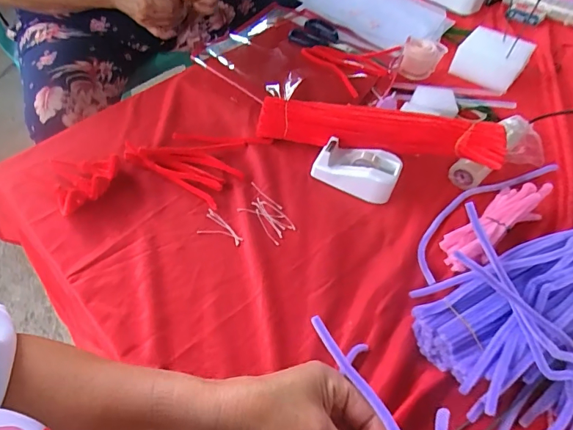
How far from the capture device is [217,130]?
24.08 inches

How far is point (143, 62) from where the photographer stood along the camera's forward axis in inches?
35.05

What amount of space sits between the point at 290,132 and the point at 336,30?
317mm

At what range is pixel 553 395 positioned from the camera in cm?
44.1

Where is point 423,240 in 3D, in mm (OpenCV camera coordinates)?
(155, 27, 525)

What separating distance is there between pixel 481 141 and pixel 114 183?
1.495 ft

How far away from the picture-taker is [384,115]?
0.550 m

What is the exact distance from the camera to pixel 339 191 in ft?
1.839

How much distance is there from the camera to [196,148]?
591mm

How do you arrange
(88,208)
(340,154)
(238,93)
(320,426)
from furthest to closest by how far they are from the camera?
(238,93), (340,154), (88,208), (320,426)

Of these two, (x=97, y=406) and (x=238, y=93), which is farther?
(x=238, y=93)

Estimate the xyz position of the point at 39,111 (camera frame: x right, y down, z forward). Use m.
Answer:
(-0.438, -0.184, 0.687)

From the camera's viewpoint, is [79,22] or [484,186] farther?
[79,22]

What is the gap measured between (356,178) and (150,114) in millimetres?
321

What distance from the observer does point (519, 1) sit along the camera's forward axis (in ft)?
2.877

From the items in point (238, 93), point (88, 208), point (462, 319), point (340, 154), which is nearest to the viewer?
point (462, 319)

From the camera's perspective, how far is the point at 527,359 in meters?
0.424

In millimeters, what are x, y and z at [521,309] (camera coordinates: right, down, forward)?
(207, 82, 428)

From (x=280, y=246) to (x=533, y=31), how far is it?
0.675m

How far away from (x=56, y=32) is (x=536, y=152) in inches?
34.41

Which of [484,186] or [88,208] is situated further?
[484,186]

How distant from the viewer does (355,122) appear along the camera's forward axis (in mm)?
552

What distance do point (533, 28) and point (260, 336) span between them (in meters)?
0.785
